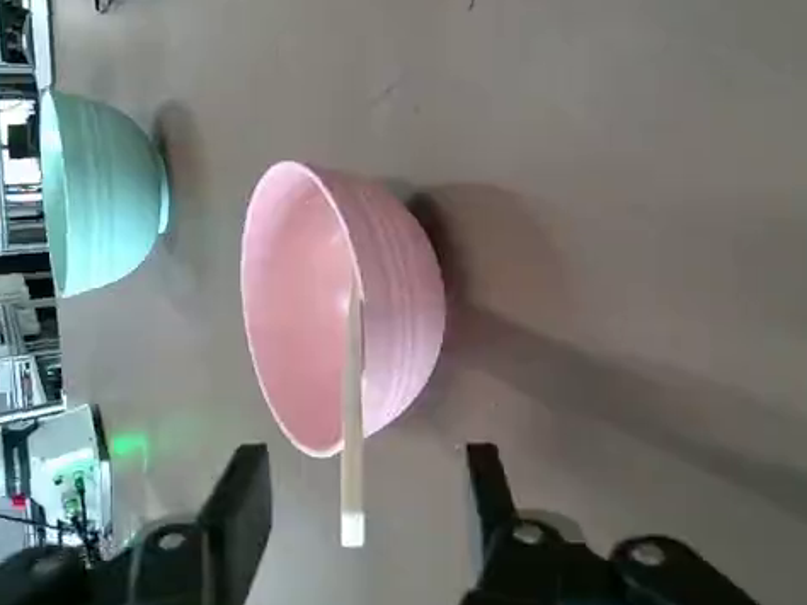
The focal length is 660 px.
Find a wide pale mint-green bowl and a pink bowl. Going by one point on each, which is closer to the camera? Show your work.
Wide pale mint-green bowl: at (106, 183), depth ≈ 57.1 cm
Pink bowl: at (319, 224), depth ≈ 30.7 cm
Depths: 30.7 < 57.1
Closer to the camera: pink bowl
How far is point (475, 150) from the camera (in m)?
0.255
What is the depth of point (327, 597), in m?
0.402
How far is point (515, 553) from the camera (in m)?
0.100
